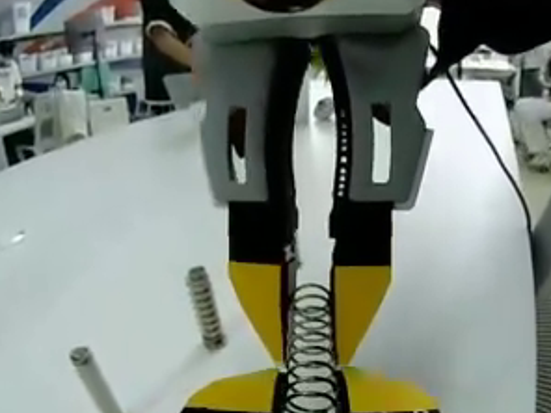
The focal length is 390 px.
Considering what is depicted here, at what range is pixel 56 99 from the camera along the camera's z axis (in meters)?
2.480

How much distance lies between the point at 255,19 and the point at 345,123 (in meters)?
0.048

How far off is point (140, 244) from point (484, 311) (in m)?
0.337

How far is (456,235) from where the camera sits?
0.348 meters

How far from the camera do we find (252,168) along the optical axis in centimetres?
13.9

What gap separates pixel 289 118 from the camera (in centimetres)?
14.3

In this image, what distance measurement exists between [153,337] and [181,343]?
24 mm

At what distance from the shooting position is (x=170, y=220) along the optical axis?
0.466 metres

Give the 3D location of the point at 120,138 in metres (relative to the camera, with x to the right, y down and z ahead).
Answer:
(-0.456, -0.191, 1.074)

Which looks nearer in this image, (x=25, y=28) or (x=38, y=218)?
(x=38, y=218)

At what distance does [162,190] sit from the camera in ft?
1.888

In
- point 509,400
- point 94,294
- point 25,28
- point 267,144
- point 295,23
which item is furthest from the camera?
point 25,28

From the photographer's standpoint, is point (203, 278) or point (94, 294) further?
point (94, 294)

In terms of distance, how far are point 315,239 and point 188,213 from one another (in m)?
0.178

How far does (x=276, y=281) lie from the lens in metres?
0.141

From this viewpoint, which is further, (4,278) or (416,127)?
(4,278)

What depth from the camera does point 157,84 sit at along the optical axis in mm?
1627

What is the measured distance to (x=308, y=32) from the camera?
0.123 metres

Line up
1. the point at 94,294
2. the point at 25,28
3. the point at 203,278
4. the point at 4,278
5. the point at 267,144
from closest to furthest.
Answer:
the point at 267,144
the point at 203,278
the point at 94,294
the point at 4,278
the point at 25,28

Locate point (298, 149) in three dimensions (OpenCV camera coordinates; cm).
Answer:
(4.2, -10.3, 71.1)

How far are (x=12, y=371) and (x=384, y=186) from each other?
28.3cm

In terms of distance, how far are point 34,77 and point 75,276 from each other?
445.6 centimetres

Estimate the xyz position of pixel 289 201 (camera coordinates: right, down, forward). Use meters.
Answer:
(0.005, -0.002, 0.143)
